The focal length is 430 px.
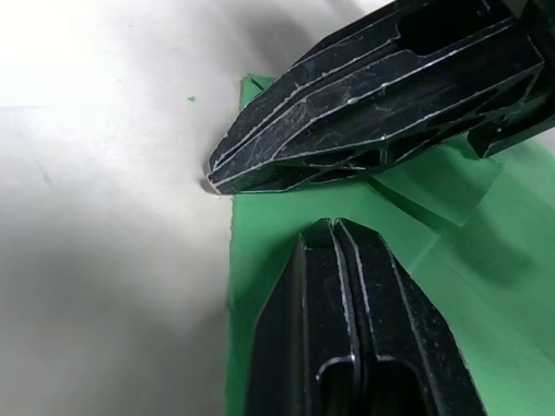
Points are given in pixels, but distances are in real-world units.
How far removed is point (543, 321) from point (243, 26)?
4.96 inches

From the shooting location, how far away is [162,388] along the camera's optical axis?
8.3 centimetres

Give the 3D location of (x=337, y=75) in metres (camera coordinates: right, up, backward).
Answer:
(0.013, 0.029, -0.093)

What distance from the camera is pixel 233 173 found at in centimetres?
10.0

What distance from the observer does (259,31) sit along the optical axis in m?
0.14

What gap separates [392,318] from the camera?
0.06 m

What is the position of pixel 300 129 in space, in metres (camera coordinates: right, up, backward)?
(0.005, 0.017, -0.093)

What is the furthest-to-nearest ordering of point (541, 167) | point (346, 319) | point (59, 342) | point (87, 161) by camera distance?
point (541, 167) → point (87, 161) → point (59, 342) → point (346, 319)

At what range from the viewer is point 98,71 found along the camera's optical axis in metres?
0.12

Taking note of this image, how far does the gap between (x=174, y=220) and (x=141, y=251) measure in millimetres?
11

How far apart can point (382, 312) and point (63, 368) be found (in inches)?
2.36

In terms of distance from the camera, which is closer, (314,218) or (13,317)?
(13,317)

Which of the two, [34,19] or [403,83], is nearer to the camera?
[403,83]

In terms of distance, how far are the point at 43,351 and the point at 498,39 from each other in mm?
110

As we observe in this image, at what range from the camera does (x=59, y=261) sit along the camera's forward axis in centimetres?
9.1

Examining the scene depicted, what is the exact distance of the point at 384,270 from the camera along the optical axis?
0.07 metres

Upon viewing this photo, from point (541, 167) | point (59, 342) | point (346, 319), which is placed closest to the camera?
point (346, 319)

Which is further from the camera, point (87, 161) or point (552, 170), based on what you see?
point (552, 170)

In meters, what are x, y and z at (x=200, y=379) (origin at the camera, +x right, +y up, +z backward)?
(-0.015, -0.033, -0.085)

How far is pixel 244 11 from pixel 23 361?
12.3 centimetres

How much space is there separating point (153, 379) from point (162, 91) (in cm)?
7.5

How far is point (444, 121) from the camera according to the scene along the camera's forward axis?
0.294 feet

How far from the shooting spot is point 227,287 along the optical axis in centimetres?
9.6
